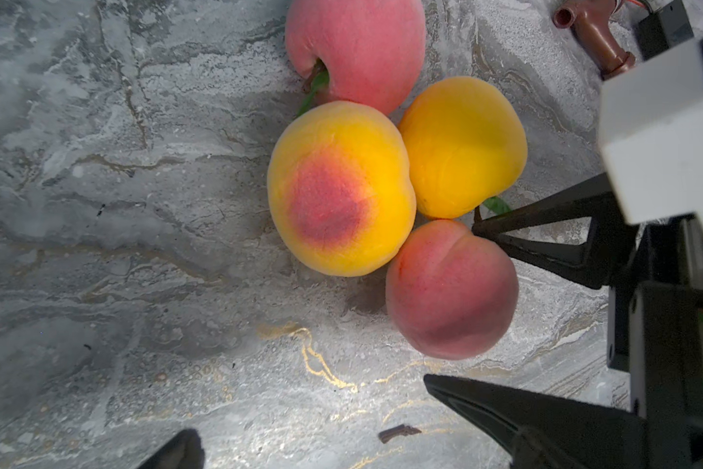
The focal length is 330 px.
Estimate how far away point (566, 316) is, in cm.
29.7
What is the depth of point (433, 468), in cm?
22.8
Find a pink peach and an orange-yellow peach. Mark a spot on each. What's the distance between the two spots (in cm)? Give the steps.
Pink peach: at (359, 29), depth ≈ 15.5 cm
Orange-yellow peach: at (339, 189), depth ≈ 14.0 cm
Gap in the image plane ≈ 7.5 cm
Depth gap = 15.5 − 14.0 = 1.5 cm
Total distance = √(gap in the image plane² + depth gap²) = √(7.5² + 1.5²) = 7.6 cm
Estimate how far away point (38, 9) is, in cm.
15.5
